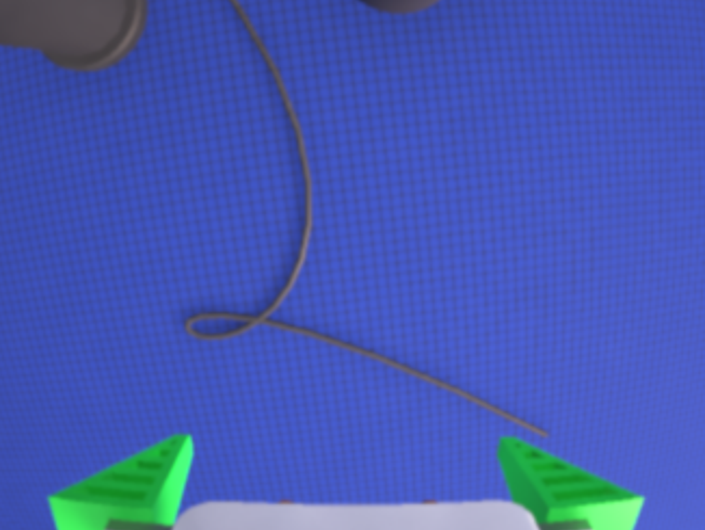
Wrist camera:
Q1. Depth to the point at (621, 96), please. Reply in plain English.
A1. Looking through the camera, the point at (621, 96) is about 40.8 cm away.

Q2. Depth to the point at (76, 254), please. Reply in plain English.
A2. Looking through the camera, the point at (76, 254) is about 41.7 cm away.

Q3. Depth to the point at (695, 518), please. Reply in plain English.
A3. Looking through the camera, the point at (695, 518) is about 53.2 cm away.

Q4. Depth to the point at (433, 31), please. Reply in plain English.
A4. Looking through the camera, the point at (433, 31) is about 39.0 cm away.

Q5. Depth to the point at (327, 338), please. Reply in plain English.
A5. Looking through the camera, the point at (327, 338) is about 44.1 cm away.

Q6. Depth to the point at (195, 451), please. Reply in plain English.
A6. Looking through the camera, the point at (195, 451) is about 46.8 cm away.

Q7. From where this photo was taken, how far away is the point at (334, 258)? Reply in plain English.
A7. The distance between the lens and the point at (334, 258) is 43.0 cm.

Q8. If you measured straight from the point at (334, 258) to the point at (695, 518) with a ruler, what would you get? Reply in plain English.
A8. The real-world distance between the point at (334, 258) and the point at (695, 518) is approximately 51.5 cm.

